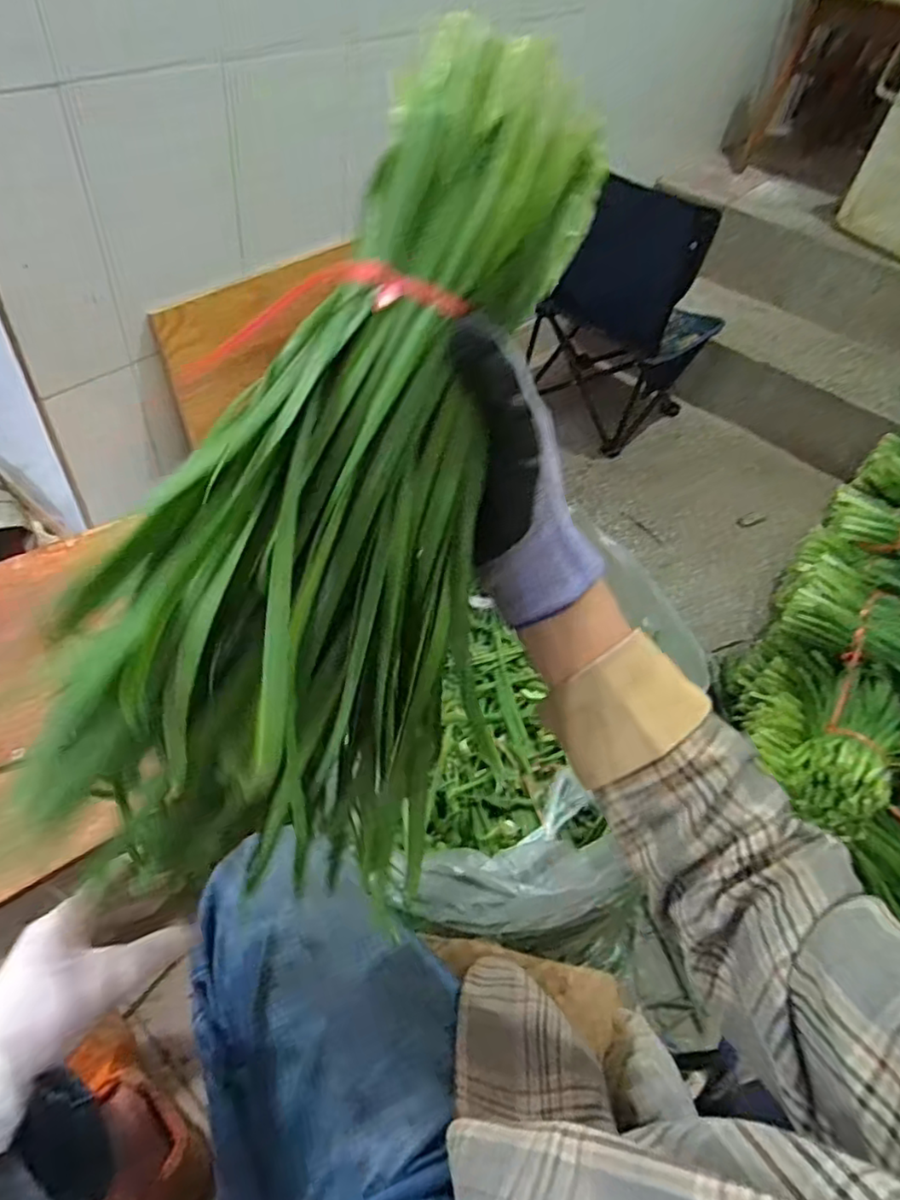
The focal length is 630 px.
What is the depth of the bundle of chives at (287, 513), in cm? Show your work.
Edge pixels: (441, 23), (210, 871)
Actual size ≈ 39.9 cm
Size in pixels = sqrt((441 - 210)^2 + (871 - 23)^2) = 879 px
Depth = focal length * actual size / size in pixels = 630 * 39.9 / 879 = 28.6 cm
